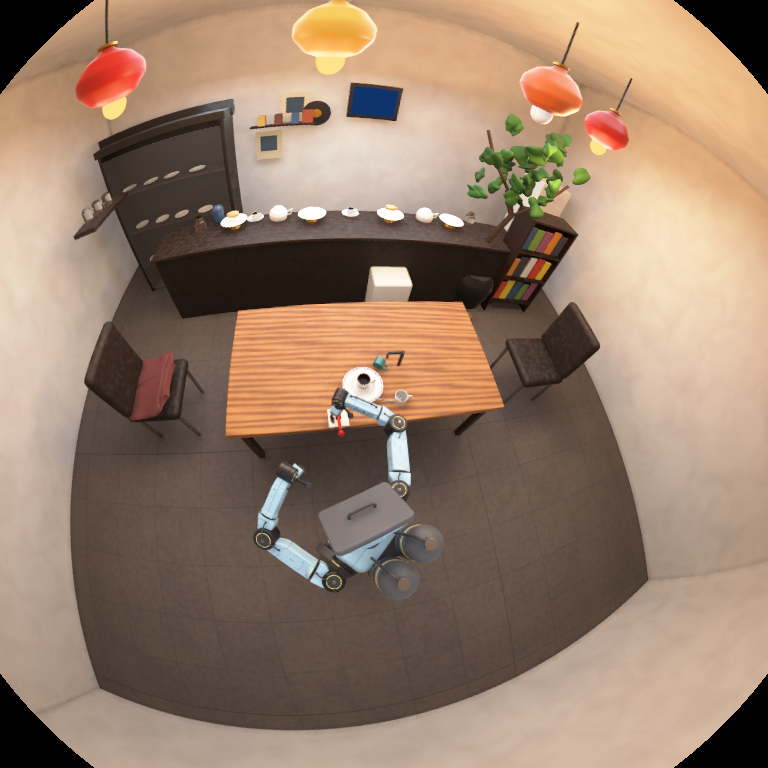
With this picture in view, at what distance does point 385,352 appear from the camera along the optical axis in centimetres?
209.5

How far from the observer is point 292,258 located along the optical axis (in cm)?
254.9

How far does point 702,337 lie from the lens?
166.6 centimetres

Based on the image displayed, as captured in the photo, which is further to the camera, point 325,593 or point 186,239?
point 186,239

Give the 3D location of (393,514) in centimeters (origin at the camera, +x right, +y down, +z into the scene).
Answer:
(3.0, 40.8, 84.4)

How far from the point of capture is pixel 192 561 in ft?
5.668

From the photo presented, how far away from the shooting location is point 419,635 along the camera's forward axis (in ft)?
5.713

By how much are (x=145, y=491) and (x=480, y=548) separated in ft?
10.139

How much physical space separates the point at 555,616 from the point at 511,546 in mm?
1027

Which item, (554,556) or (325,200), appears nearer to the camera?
(554,556)

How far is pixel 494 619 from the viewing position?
72.81 inches

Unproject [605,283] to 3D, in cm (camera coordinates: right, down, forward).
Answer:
(296.7, -134.6, 292.7)

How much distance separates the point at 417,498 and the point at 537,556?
1384 millimetres

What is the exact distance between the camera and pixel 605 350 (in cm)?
311.2

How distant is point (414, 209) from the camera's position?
4095 millimetres

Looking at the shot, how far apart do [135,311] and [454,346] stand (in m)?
3.960

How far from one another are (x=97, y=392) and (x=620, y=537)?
5228 millimetres

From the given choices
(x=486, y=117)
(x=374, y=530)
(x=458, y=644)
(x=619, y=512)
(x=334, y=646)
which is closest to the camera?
(x=374, y=530)

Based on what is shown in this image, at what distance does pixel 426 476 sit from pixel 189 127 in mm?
4199

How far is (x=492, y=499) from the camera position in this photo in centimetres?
242.1

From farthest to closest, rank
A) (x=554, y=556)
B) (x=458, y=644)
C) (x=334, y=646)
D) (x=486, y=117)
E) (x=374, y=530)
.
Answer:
1. (x=486, y=117)
2. (x=554, y=556)
3. (x=458, y=644)
4. (x=334, y=646)
5. (x=374, y=530)

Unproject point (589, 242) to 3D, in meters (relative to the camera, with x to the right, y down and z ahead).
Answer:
(2.892, -1.992, 3.020)

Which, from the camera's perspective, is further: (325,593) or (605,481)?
(605,481)
